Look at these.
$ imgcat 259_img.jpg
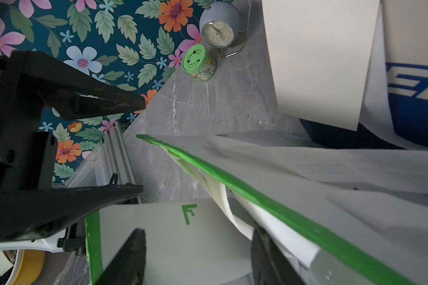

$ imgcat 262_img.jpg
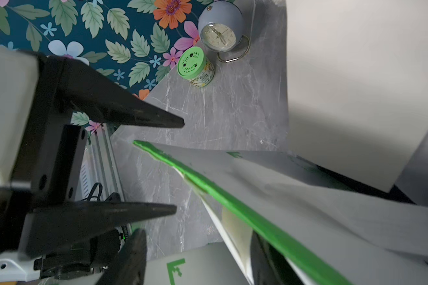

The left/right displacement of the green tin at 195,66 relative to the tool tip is 0.4 centimeters to the right.
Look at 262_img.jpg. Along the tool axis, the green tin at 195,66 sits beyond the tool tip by 37.6 centimeters.
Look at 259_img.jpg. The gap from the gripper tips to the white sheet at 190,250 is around 10.7 centimeters.
